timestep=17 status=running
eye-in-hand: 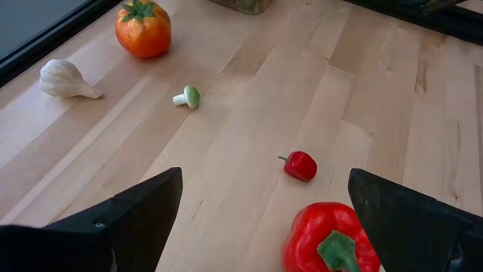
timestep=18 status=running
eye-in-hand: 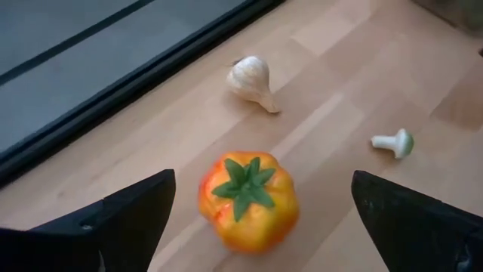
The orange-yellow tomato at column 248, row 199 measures 6.7 centimetres across.
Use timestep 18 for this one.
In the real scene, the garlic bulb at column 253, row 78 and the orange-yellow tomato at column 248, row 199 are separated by 12.4 centimetres, point to point.
